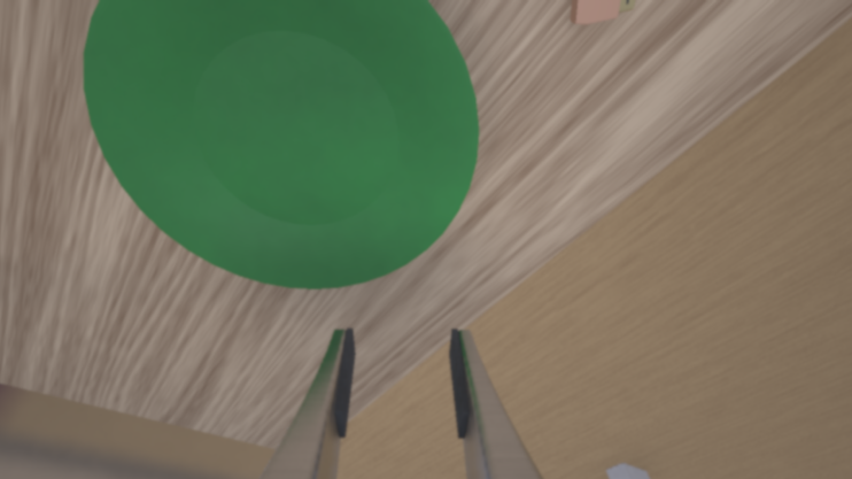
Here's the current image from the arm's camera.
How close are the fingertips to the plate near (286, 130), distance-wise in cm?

I estimate 17.1cm.

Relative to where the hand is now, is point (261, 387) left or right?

Looks like left.

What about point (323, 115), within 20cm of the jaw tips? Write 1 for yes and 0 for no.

1

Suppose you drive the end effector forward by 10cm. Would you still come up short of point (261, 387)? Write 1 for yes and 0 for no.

1

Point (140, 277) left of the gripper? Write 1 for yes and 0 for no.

1

